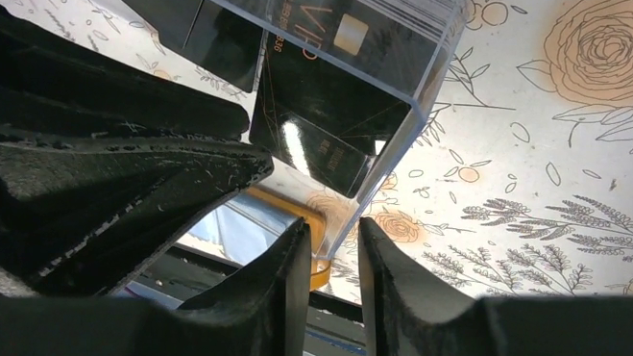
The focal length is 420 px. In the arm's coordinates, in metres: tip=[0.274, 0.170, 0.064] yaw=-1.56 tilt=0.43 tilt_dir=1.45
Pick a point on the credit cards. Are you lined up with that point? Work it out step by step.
Credit cards: at (358, 34)
Spot straight below the gripper: (363, 171)
Gap right in the picture ≈ 0.001 m
Gap up in the picture ≈ 0.067 m
Picture right, in the arm's axes = (cos(yaw), sin(yaw)) = (cos(-1.56), sin(-1.56)) = (0.011, -1.000)
Picture up, in the arm's axes = (-sin(yaw), cos(yaw)) = (1.000, 0.011)
Move = gap right · picture right + gap up · picture up = 0.001 · (0.011, -1.000) + 0.067 · (1.000, 0.011) = (0.067, 0.000) m
Goal = tip + move = (0.274, 0.170) + (0.067, 0.000) = (0.341, 0.170) m
Distance to move = √(0.067² + 0.000²) = 0.067 m
Lined up (within 0.02 m)? 0.067 ≥ 0.02, so no
